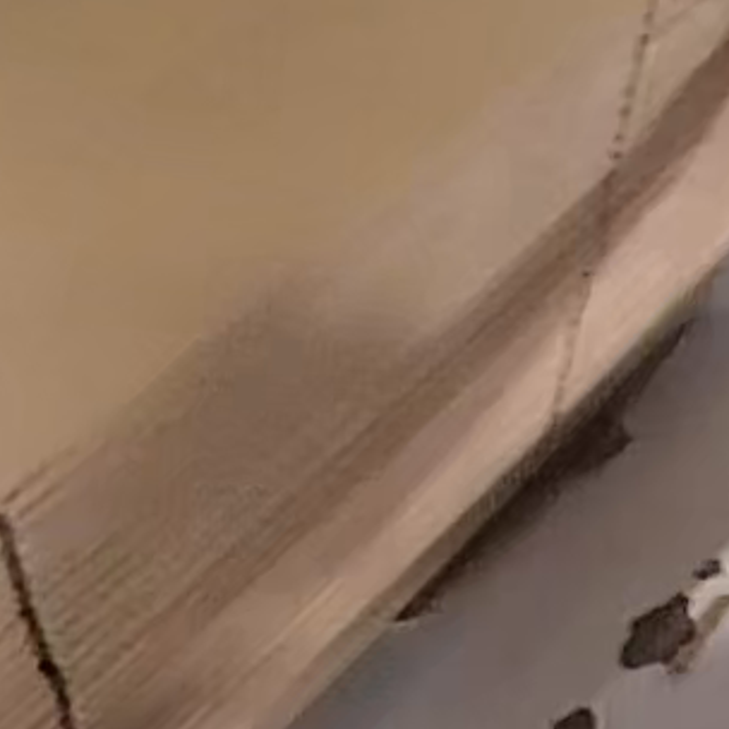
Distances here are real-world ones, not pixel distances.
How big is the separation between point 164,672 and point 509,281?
0.653 feet

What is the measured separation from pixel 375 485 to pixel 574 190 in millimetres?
139

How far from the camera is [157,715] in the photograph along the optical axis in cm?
51.1

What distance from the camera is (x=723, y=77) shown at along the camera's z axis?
605 millimetres

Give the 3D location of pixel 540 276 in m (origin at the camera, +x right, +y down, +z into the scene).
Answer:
(0.072, -0.035, 0.567)

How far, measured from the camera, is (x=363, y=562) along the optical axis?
584 mm

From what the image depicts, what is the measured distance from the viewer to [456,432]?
587 mm

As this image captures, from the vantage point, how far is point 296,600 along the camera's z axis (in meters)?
0.55

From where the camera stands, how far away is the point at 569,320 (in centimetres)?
62.2

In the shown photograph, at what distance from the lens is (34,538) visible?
14.90 inches

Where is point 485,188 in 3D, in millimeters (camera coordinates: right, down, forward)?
(42, -60, 484)

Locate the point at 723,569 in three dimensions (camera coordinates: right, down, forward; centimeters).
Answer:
(15.2, 8.7, 57.7)

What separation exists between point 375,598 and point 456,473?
6.7 centimetres

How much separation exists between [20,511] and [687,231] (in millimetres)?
410

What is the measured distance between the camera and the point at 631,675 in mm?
547

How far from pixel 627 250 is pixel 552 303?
5.7cm

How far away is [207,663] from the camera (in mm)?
520
